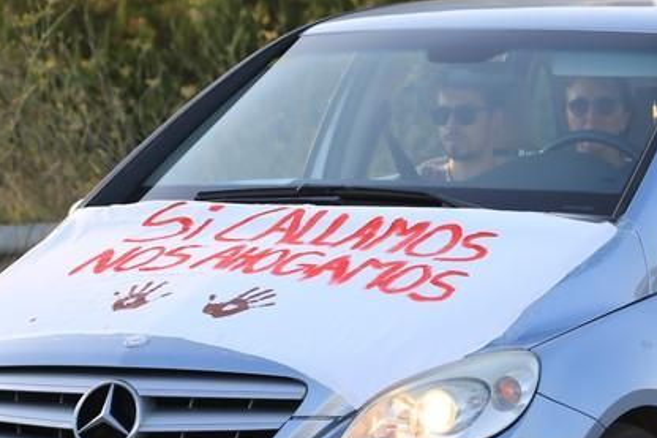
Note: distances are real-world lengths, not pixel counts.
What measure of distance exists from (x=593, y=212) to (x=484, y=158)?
89 cm

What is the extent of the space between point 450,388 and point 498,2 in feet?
12.2

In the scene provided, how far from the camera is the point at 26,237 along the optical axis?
17.7 meters

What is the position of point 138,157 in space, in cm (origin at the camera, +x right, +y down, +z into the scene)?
(-51, -16, 1227)

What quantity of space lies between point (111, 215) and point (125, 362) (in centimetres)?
205

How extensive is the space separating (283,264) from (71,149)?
11.3 meters

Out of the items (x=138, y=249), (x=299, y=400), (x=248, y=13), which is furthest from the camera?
(x=248, y=13)

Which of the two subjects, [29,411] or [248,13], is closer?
[29,411]

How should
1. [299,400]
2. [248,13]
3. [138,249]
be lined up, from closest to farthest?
[299,400], [138,249], [248,13]

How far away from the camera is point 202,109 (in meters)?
12.7

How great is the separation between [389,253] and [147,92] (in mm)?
16310

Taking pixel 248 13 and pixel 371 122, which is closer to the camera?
pixel 371 122

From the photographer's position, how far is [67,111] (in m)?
23.0

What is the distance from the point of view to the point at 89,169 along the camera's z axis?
21.9 meters

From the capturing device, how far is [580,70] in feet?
38.4

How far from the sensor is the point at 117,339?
9.64 m

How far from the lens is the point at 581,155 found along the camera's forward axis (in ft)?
36.6

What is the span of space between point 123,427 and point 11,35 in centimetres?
1755

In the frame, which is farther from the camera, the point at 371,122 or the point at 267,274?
the point at 371,122

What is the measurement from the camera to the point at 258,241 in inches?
420

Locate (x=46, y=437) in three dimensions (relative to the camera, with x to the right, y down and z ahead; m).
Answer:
(-0.59, 0.45, 9.58)

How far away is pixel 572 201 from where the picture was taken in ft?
35.4

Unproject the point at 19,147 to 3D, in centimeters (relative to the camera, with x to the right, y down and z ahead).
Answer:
(-148, -34, 2202)
